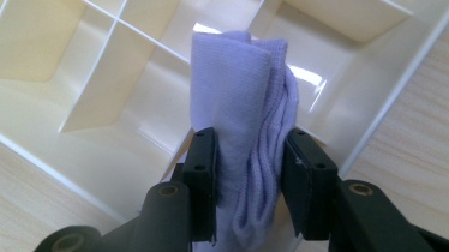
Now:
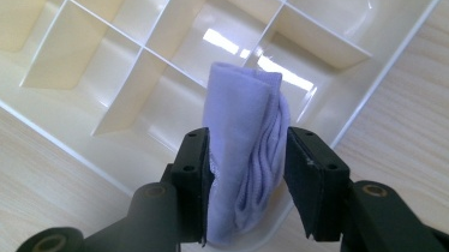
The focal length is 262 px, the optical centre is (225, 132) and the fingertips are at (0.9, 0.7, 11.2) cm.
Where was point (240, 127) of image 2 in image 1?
[234, 114]
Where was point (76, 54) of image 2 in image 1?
[46, 38]
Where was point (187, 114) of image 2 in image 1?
[182, 107]
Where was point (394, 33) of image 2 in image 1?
out of view
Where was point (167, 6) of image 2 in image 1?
out of view
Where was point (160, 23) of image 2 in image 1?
out of view
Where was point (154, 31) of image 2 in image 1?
out of view
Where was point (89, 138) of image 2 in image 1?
[56, 136]
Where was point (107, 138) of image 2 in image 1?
[82, 136]
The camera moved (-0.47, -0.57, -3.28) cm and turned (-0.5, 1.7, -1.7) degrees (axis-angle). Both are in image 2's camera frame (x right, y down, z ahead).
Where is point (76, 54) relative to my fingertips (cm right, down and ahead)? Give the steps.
Match in image 1: (46, 38)
Lens distortion: small
Corrected for the turn = (46, 38) rotated by (0.5, -1.7, 1.7) degrees = (37, 28)
Parallax in x = 37 - 76 = -39 px
Pixels from centre = 37 - 225 = -188 px
Depth = (focal length * move right - pixels from centre * move ahead) / parallax = (262 * (-0.47) - (-188) * (-3.28)) / (-39) = (-123.14 - 616.64) / (-39) = -739.78 / (-39) = 19.0 cm
Right of the camera = (x - centre x) * depth / focal length = (76 - 225) * 19.0 / 262 = -10.8 cm
Down from the camera = (y - centre y) * depth / focal length = (54 - 132) * 19.0 / 262 = -5.7 cm
Offset = (right, down, depth) - fingertips = (-10.8, -5.7, 19.0) - (0.9, 0.7, 11.2) = (-11.7, -6.4, 7.8) cm
Between the fingers? no
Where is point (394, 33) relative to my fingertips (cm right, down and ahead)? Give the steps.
Match in image 1: out of view, so can't triangulate
Depth ≈ 13.3 cm
Right of the camera = (x - centre x) * depth / focal length = (394 - 225) * 13.3 / 262 = 8.6 cm
Down from the camera = (y - centre y) * depth / focal length = (33 - 132) * 13.3 / 262 = -5.0 cm
Offset = (right, down, depth) - fingertips = (8.6, -5.0, 13.3) - (0.9, 0.7, 11.2) = (7.7, -5.7, 2.1) cm
Between the fingers? no
